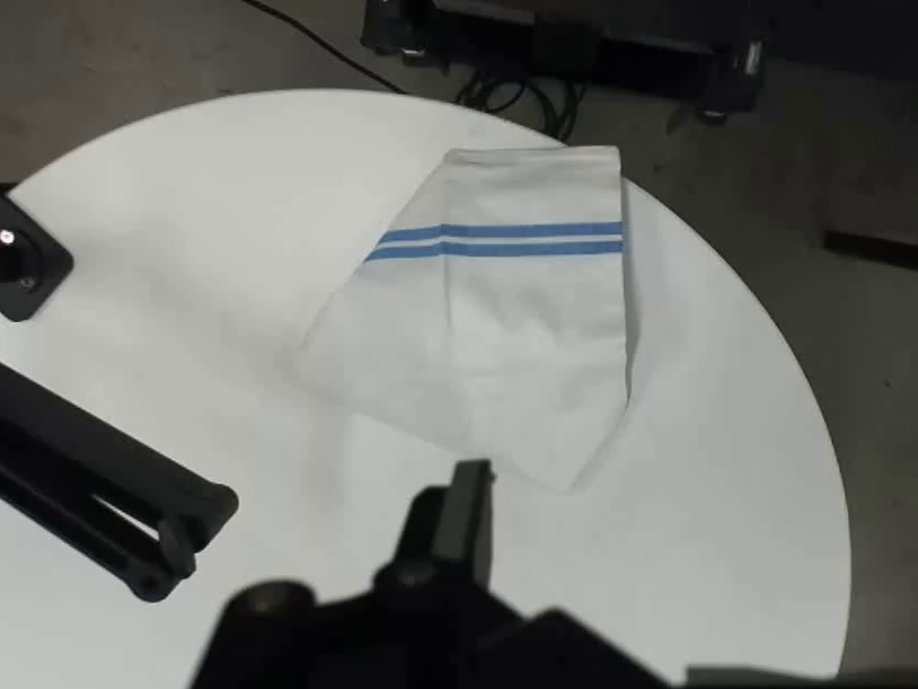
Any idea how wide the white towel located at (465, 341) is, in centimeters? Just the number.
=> 21.5
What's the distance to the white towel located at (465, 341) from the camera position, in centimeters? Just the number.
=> 62.9
